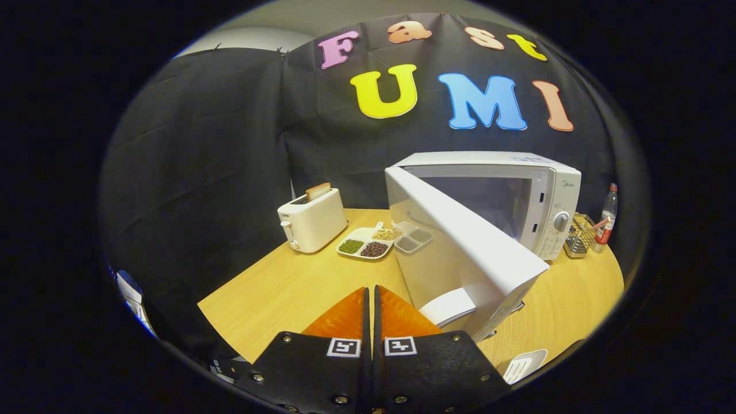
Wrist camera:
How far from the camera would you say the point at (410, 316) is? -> Maybe 3.8 inches.
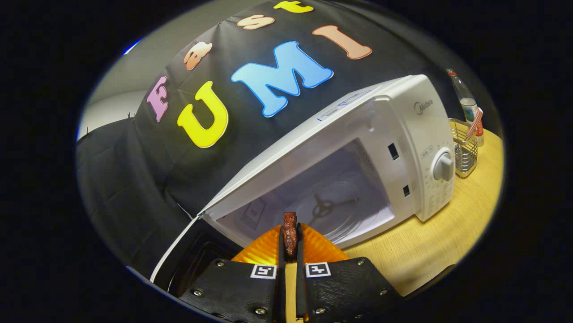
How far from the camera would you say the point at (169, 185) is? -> Maybe 26.4 inches.
